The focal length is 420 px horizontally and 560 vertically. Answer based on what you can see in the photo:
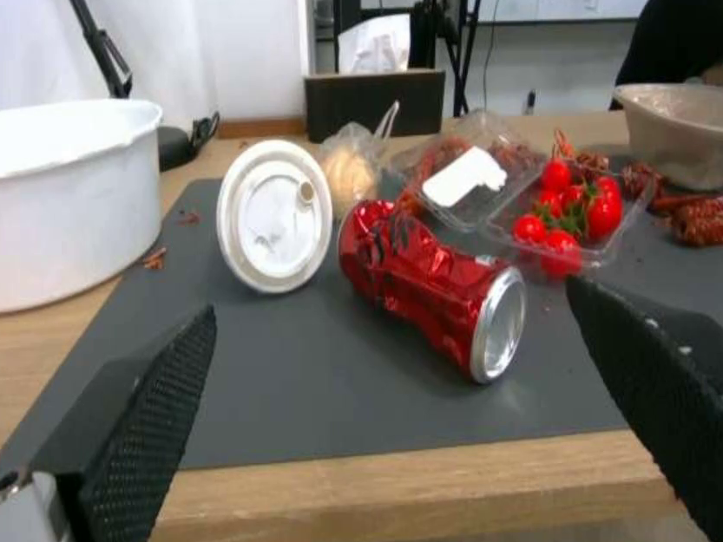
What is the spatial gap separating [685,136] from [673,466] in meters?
0.50

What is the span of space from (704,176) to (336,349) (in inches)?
17.98

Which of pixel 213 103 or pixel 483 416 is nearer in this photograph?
pixel 483 416

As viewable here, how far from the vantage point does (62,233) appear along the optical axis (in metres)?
0.32

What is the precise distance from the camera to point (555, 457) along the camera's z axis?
0.720ft

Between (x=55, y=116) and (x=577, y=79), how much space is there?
124.92 inches

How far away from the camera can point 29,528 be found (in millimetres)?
62

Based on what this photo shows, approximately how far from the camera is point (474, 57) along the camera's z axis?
279.3cm

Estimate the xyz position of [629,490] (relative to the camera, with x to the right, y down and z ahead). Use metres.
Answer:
(0.129, 0.080, 0.209)

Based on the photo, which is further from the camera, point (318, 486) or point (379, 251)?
point (379, 251)

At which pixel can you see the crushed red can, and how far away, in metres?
(430, 288), 0.258 metres

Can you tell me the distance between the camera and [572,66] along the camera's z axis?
9.460 ft

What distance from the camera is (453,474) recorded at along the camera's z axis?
21.3 centimetres

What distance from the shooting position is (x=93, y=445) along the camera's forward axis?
72 millimetres

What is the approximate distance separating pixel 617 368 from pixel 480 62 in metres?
2.98

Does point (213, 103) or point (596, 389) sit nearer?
point (596, 389)

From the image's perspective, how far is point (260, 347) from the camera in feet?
0.96

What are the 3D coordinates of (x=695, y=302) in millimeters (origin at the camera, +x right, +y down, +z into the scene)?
(250, 18, 324)
